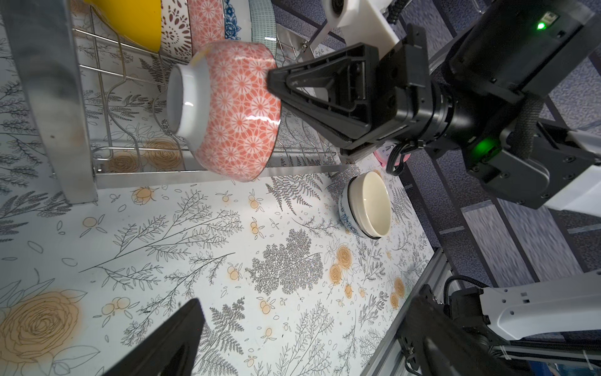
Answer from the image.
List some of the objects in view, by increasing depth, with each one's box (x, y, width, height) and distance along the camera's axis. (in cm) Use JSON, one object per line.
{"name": "pink patterned bowl", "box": [167, 41, 114, 140], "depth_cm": 14.2}
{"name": "yellow bowl", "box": [85, 0, 77, 52], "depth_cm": 21.0}
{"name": "blue floral bowl", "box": [338, 177, 42, 62], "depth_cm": 37.7}
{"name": "white bowl", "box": [348, 171, 43, 67], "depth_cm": 42.3}

